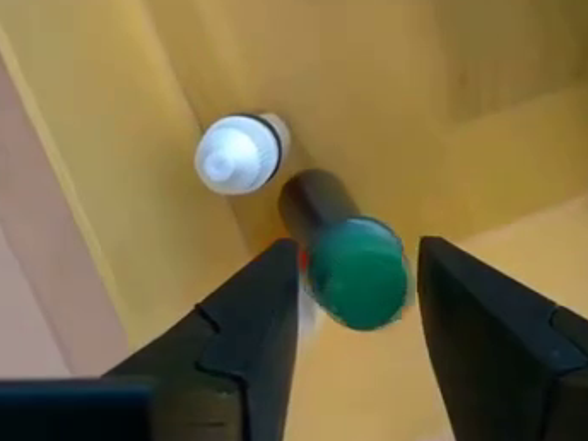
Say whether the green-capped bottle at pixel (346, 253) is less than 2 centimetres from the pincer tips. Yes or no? Yes
